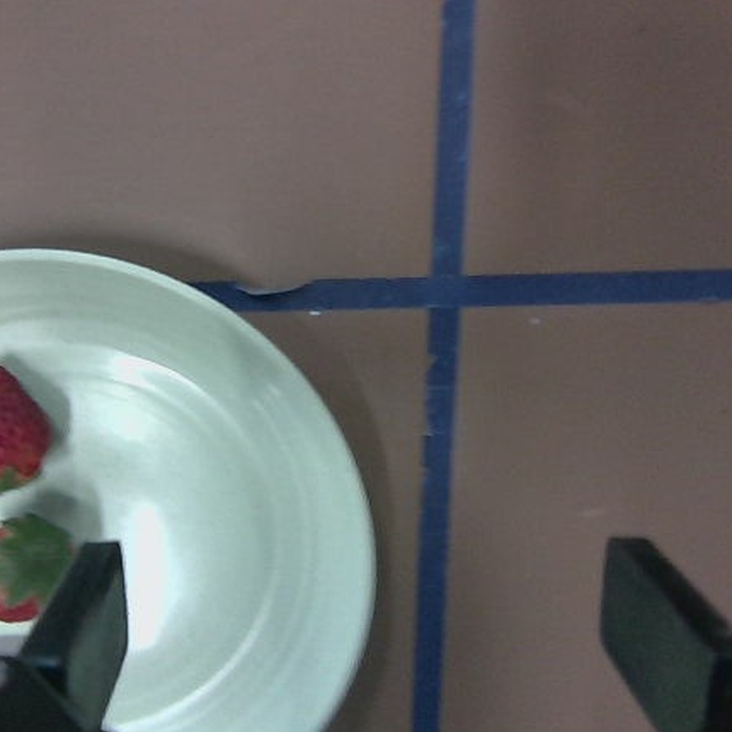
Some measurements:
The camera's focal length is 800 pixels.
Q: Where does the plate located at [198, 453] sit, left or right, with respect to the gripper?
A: left
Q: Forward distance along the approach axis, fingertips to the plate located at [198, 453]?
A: around 90 mm
